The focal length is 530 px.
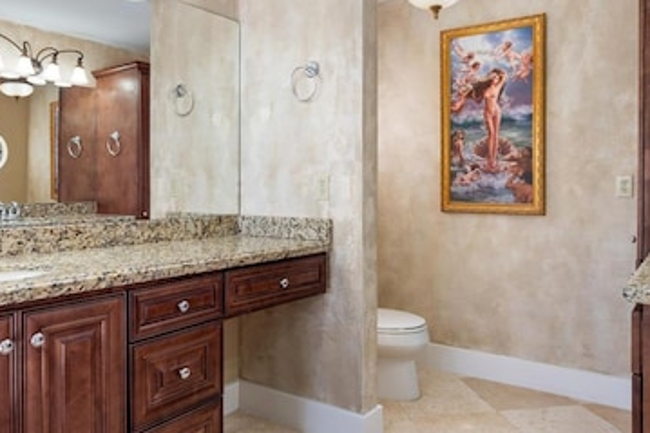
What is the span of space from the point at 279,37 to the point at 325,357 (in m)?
1.53

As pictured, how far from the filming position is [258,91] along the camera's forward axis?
102 inches

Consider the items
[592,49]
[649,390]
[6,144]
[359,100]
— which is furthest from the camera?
[592,49]

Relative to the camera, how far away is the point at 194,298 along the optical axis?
5.98 feet

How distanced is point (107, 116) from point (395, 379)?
196cm

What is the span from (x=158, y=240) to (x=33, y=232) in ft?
1.79

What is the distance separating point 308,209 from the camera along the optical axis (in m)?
2.47

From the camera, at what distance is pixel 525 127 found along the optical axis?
301 centimetres

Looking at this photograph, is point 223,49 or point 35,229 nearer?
point 35,229

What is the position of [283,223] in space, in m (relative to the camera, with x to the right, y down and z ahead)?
(-0.20, 0.03, 2.54)

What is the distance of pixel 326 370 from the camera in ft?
8.16

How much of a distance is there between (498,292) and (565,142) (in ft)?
3.11

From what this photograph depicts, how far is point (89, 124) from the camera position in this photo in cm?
215

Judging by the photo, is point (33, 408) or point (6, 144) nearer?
point (33, 408)

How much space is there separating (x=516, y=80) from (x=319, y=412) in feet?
6.87

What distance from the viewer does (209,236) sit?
2.55m

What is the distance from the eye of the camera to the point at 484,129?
123 inches

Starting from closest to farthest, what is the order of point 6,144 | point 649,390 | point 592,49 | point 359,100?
1. point 649,390
2. point 6,144
3. point 359,100
4. point 592,49

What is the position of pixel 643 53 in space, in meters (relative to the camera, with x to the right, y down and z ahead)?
(1.31, -0.68, 2.15)

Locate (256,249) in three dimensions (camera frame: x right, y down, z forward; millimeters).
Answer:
(-279, 126, 2141)

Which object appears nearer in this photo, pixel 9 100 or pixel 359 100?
pixel 9 100

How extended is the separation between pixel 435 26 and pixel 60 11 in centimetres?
219

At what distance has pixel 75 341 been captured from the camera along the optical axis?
1483 mm
